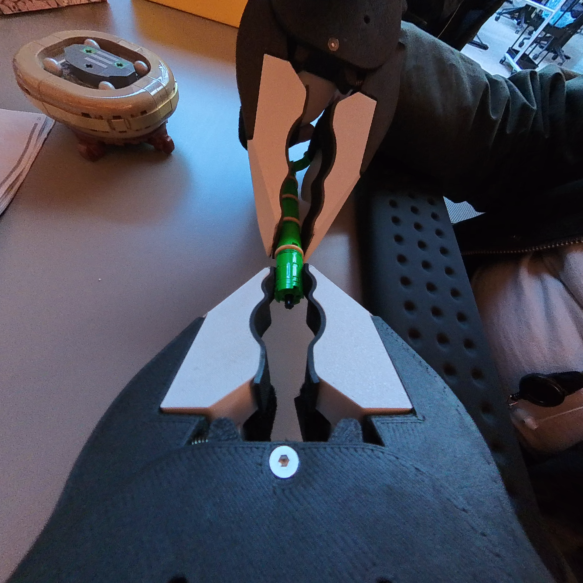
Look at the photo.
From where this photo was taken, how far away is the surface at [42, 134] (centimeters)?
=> 20.6 centimeters from the camera.
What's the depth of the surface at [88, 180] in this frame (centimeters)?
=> I'd say 19.7 centimeters.
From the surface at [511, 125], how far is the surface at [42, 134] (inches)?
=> It comes to 17.1 inches.
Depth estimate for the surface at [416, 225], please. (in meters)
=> That's 0.232 meters.
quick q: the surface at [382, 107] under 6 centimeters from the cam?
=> No
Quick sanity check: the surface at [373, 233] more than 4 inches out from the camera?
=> Yes
